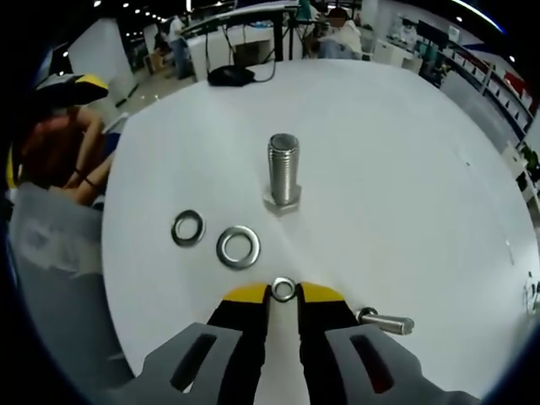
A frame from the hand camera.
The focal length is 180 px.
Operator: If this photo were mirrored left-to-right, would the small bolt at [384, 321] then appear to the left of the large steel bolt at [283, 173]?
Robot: Yes
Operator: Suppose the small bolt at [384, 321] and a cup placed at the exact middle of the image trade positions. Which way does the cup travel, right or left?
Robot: Right
